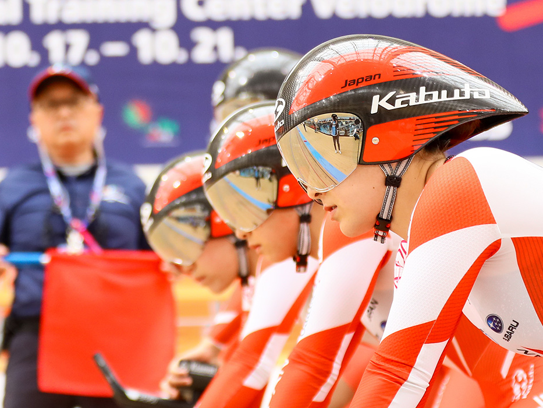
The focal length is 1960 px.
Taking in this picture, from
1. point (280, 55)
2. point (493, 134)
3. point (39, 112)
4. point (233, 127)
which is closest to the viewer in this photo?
point (233, 127)

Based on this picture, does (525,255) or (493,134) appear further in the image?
(493,134)

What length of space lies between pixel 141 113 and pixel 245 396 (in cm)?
1033

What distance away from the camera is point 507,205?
3159 mm

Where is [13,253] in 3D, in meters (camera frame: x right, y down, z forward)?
(-1.11, 0.21, 8.35)

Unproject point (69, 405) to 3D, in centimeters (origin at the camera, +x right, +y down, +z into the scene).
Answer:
(-84, 84, 810)

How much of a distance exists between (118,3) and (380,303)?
33.8 ft

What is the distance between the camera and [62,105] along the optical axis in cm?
847

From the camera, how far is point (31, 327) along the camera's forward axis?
324 inches

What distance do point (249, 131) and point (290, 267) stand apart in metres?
0.35

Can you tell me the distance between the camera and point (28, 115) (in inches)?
586

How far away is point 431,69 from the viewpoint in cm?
333

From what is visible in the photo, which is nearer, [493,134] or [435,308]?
[435,308]

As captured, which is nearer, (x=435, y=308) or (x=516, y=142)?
(x=435, y=308)

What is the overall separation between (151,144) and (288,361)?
35.5ft

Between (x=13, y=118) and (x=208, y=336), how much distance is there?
7829 mm

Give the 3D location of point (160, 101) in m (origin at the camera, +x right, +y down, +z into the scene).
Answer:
(-0.84, -0.78, 14.80)

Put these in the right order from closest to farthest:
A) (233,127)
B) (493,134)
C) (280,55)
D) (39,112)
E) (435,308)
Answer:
(435,308), (233,127), (280,55), (39,112), (493,134)

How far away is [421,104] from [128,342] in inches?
205

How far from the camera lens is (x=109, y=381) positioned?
621 cm

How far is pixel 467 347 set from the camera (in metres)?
4.65

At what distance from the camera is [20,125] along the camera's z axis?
14824 mm

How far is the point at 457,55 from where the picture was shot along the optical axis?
570 inches
